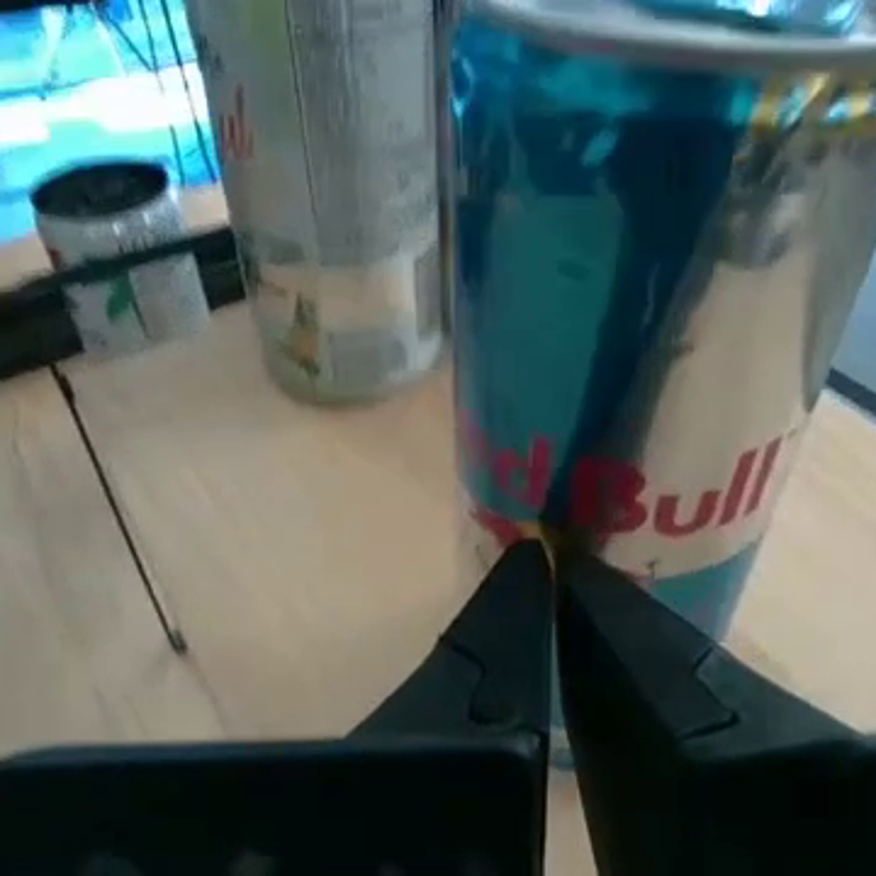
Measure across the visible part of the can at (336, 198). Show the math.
True size ~ 5.2 cm
Edges: (228, 202), (433, 195)
Size in pixels = sqrt((433 - 228)**2 + (202 - 195)**2) = 205 px
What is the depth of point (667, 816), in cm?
6.1
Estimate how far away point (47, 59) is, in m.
2.95
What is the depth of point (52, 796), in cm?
3.4
